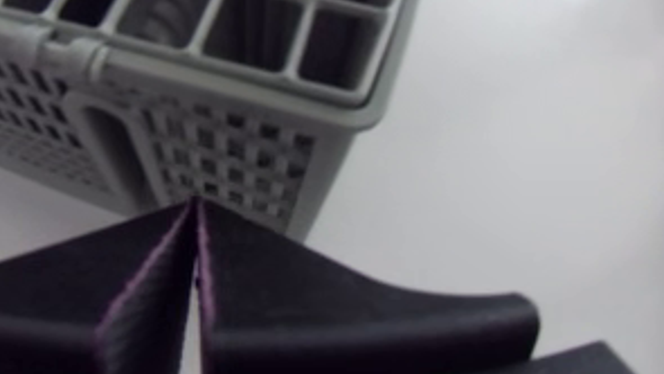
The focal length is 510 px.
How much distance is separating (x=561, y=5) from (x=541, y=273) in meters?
0.162

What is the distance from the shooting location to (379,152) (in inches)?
8.59

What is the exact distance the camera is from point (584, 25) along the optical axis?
27.0cm

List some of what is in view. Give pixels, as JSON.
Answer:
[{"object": "basket", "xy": [127, 3]}]

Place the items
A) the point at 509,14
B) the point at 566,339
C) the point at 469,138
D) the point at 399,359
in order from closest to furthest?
the point at 399,359
the point at 566,339
the point at 469,138
the point at 509,14

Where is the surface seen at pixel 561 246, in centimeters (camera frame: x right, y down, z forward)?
(10.4, 3.1, 21.5)

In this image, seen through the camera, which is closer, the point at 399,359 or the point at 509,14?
the point at 399,359

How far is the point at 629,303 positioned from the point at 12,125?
0.266 metres

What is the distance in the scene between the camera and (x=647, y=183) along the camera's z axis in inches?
9.26

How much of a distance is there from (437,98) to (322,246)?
0.292 feet

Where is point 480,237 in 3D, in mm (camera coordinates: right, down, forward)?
(63, 23, 211)

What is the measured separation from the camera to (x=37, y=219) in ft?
0.599

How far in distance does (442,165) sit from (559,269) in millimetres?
72

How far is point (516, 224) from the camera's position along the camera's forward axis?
0.708ft

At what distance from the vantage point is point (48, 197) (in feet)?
0.613

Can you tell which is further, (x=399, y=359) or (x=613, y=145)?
(x=613, y=145)

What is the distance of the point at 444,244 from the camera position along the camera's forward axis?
207 mm

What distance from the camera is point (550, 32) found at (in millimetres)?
263
